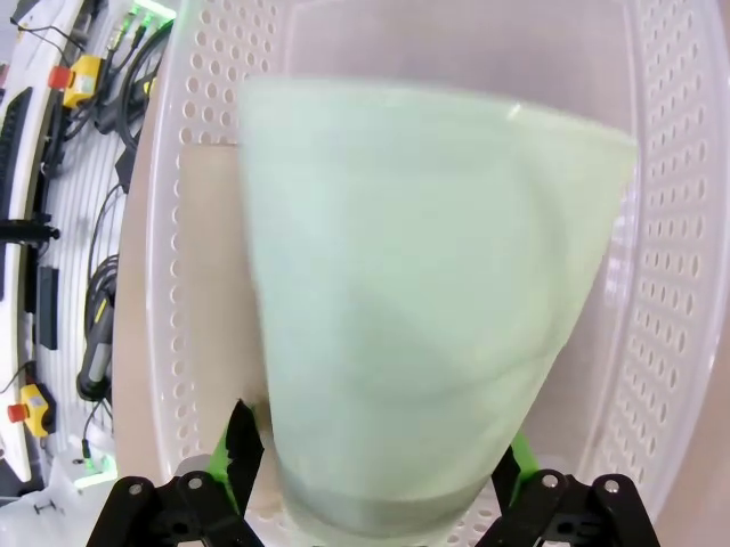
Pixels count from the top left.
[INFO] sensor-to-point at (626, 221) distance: 16.5 cm.
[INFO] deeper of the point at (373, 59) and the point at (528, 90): The point at (373, 59).
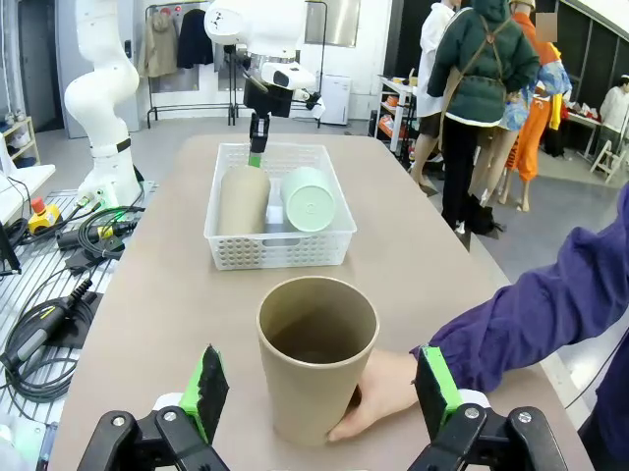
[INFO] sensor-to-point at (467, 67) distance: 156.9 cm.
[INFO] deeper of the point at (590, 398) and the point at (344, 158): The point at (590, 398).
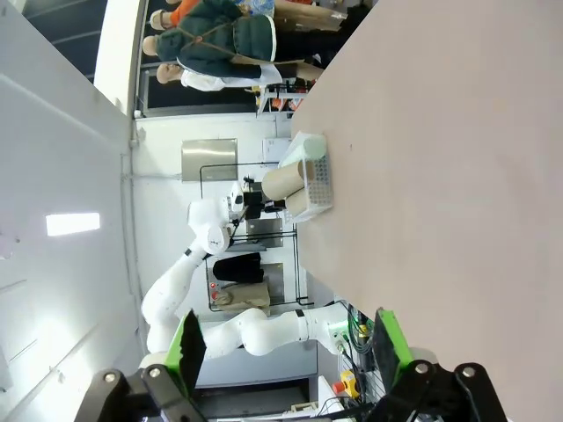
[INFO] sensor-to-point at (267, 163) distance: 438.0 cm.
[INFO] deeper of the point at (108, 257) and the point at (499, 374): The point at (108, 257).
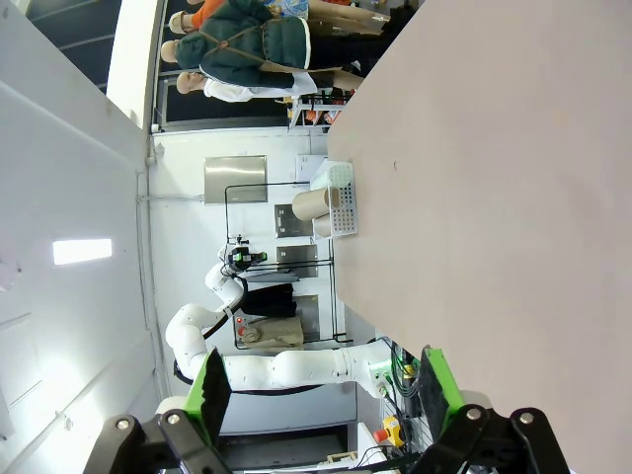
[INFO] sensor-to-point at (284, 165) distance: 434.5 cm.
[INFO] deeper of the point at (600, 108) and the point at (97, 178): The point at (97, 178).
